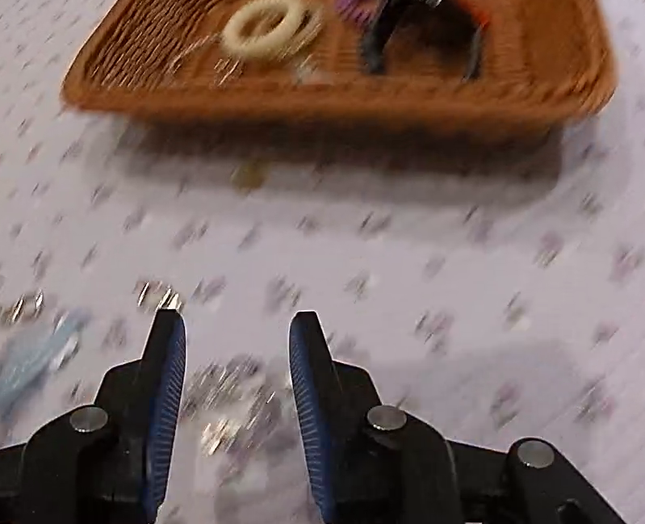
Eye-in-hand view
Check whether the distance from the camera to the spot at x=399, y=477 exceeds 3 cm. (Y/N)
Y

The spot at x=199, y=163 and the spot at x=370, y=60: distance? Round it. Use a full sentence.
The actual distance between the spot at x=199, y=163 and the spot at x=370, y=60 is close to 11 cm.

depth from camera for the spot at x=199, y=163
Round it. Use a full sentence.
Seen from the camera, the spot at x=199, y=163 lies at a depth of 27 cm.

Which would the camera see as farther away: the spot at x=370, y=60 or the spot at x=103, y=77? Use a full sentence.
Of the spot at x=370, y=60 and the spot at x=103, y=77, the more remote from the camera is the spot at x=103, y=77.

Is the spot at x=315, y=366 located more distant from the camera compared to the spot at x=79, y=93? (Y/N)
N

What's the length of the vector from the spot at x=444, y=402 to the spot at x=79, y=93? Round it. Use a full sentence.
As the crow flies, the spot at x=444, y=402 to the spot at x=79, y=93 is 24 cm.

